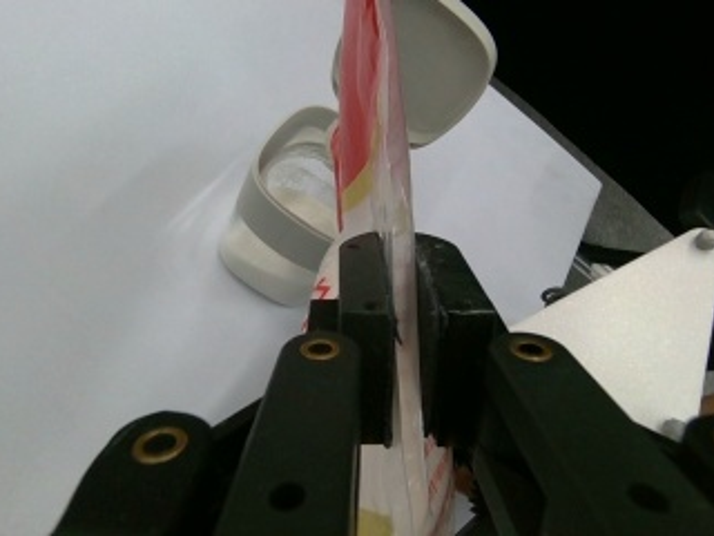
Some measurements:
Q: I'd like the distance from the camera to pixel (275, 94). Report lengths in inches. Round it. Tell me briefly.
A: The camera sees pixel (275, 94) at a depth of 15 in.
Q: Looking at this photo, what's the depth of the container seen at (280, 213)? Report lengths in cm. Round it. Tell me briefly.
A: From the viewpoint of this photo, the container seen at (280, 213) is 23 cm away.
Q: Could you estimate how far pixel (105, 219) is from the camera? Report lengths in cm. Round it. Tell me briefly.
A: In this image, the depth of pixel (105, 219) is roughly 30 cm.
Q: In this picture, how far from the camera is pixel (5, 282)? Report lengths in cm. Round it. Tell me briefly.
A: The camera is separated from pixel (5, 282) by 26 cm.
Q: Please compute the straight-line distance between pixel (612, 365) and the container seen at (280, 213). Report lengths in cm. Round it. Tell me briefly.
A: Pixel (612, 365) and the container seen at (280, 213) are 16 cm apart.
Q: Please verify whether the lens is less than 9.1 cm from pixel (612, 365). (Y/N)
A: N.
